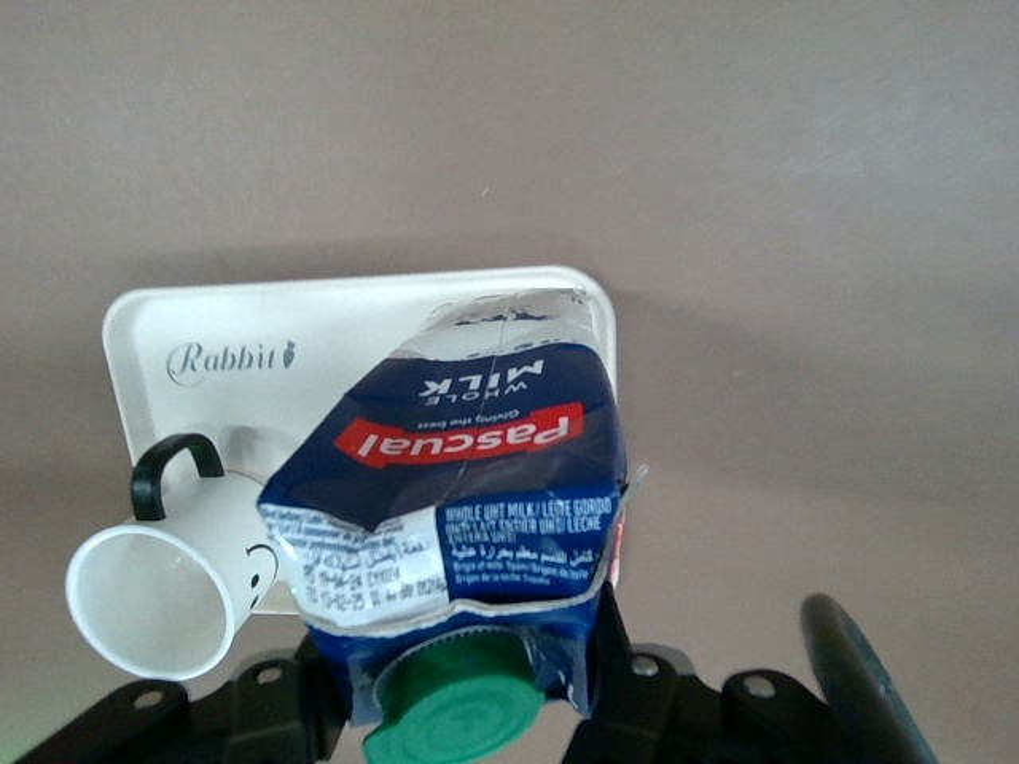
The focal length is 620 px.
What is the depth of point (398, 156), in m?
0.338
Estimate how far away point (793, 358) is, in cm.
34.5
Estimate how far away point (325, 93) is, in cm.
33.4
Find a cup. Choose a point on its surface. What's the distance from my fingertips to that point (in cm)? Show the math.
Where the fingertips would meet: pixel (472, 608), depth ≈ 16.4 cm
Cup: pixel (164, 584), depth ≈ 37.5 cm
Ahead = object depth - fingertip depth = 37.5 - 16.4 = 21.1 cm
Right of the fingertips ≈ -20.3 cm
Down from the fingertips ≈ 6.3 cm
Straight-line distance = √(ahead² + right² + down²) = √(21.1² + (-20.3)² + 6.3²) = 29.9 cm
